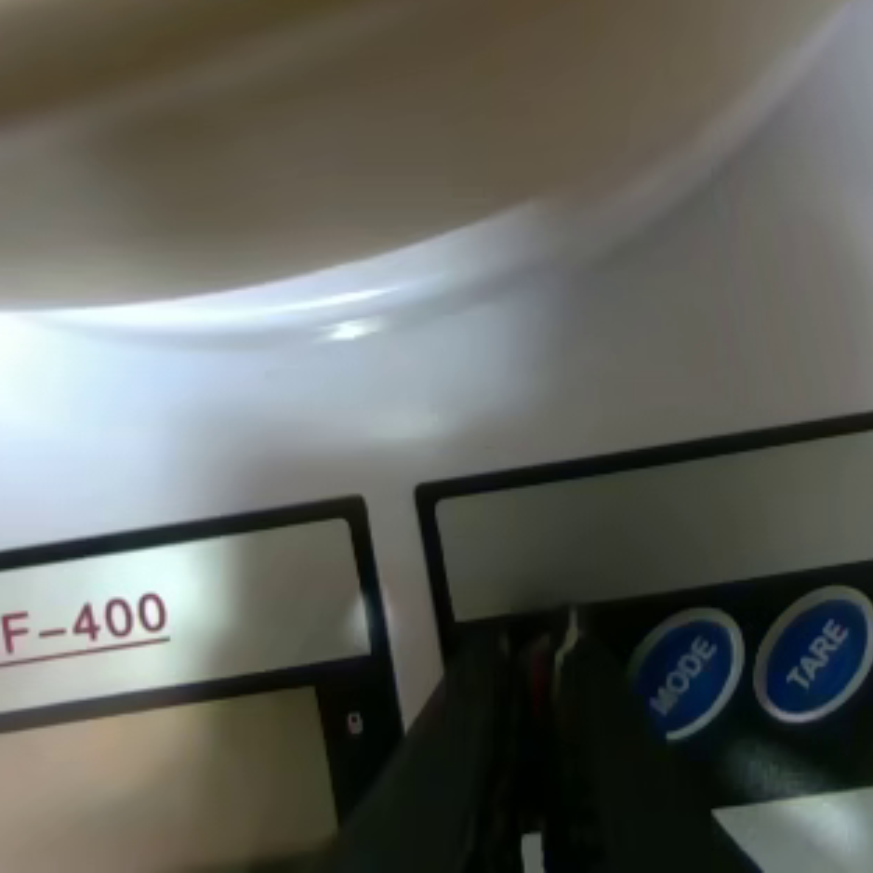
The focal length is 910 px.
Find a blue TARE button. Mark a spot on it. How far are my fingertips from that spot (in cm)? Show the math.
Where the fingertips would meet: at (531, 692), depth ≈ 9.5 cm
Blue TARE button: at (821, 645), depth ≈ 9.4 cm
Ahead = object depth − fingertip depth = 9.4 − 9.5 = -0.1 cm
Right of the fingertips ≈ 3.0 cm
Down from the fingertips ≈ -0.5 cm
Straight-line distance = √(ahead² + right² + down²) = √((-0.1)² + 3.0² + (-0.5)²) = 3.0 cm
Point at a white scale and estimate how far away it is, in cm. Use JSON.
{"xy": [746, 422], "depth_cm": 9.4}
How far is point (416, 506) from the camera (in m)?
0.10
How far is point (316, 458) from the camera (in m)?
0.10
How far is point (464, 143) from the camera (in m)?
0.10
